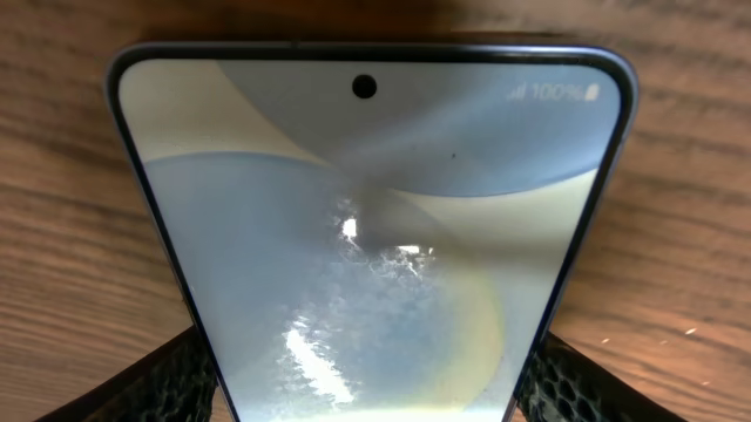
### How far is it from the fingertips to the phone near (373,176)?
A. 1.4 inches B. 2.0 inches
B. 2.0 inches

